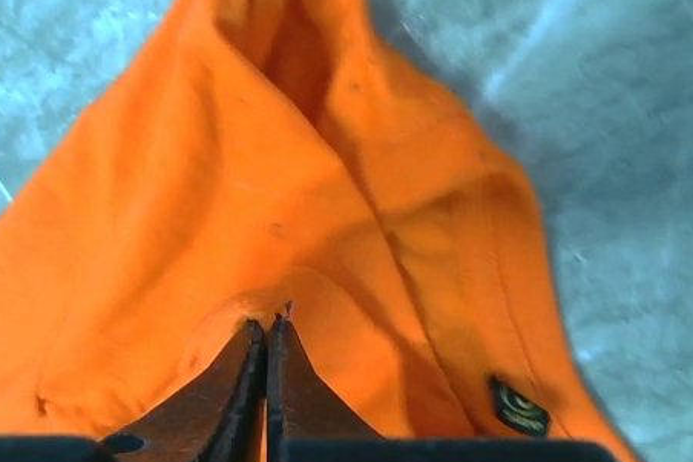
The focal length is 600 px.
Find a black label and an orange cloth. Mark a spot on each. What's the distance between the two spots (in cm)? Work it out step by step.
Black label: at (525, 416), depth ≈ 17.5 cm
Orange cloth: at (269, 163), depth ≈ 16.7 cm
Gap in the image plane ≈ 10.4 cm
Depth gap = 17.5 − 16.7 = 0.8 cm
Straight-line distance = √(gap in the image plane² + depth gap²) = √(10.4² + 0.8²) = 10.4 cm
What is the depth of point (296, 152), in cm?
16.2
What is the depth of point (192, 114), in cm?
16.0
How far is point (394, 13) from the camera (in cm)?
15.6
